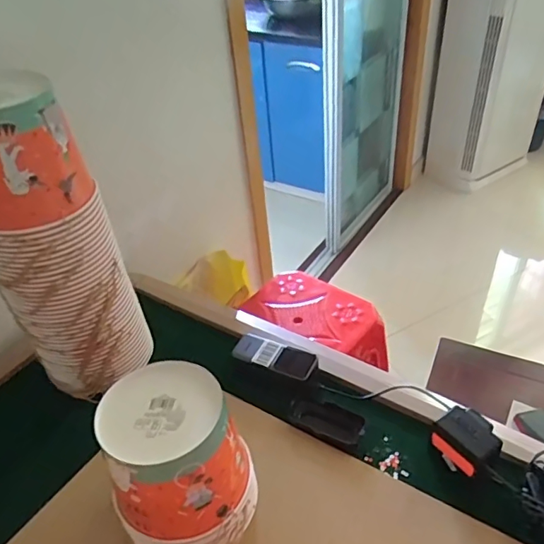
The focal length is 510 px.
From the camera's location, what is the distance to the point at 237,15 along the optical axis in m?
1.301

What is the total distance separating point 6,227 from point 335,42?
65.26 inches

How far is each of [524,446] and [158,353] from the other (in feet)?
1.882

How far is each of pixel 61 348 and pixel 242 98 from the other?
87.4cm

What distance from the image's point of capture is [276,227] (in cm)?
230.7

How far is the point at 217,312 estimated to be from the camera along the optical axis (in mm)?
928

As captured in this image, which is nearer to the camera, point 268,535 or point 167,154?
point 268,535

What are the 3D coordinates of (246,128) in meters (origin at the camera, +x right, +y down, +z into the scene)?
(-0.065, -0.379, 1.395)

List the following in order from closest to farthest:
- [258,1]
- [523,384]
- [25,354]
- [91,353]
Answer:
[91,353]
[25,354]
[523,384]
[258,1]

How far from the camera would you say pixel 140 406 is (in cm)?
53.3

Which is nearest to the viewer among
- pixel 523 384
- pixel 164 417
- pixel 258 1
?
pixel 164 417

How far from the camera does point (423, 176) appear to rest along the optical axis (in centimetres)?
280.4

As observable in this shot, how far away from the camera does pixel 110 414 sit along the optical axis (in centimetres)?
51.7

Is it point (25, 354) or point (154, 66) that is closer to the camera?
point (25, 354)

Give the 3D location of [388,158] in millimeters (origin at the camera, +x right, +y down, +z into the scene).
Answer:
(600, -574, 2630)

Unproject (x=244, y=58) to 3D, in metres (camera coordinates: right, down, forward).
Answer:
(-0.066, -0.532, 1.334)

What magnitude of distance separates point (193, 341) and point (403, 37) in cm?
235.8

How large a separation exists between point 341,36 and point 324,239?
79.9 centimetres

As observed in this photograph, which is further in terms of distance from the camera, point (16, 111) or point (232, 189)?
point (232, 189)

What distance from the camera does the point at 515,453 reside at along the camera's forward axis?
643 millimetres

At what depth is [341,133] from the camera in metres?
2.117

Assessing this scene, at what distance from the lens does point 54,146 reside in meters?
0.612

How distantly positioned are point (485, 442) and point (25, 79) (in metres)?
0.698
